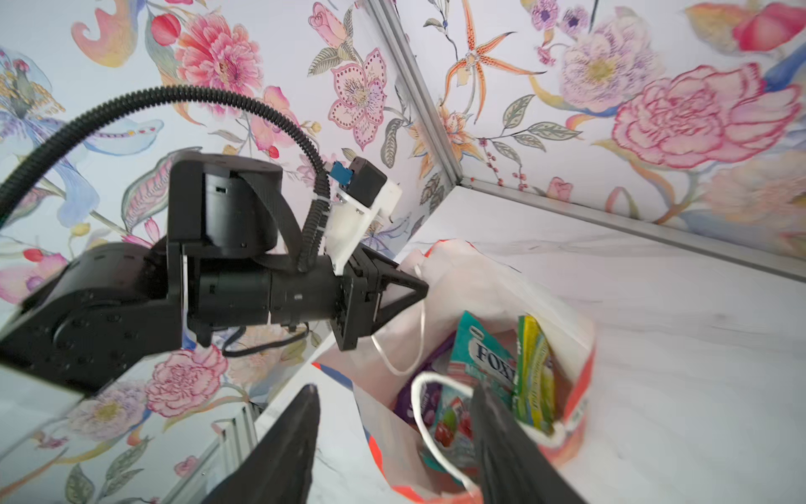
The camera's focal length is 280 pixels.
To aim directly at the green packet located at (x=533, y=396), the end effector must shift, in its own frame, down.
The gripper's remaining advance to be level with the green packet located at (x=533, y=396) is 12 cm.
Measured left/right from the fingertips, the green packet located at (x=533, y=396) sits 14 cm to the right.
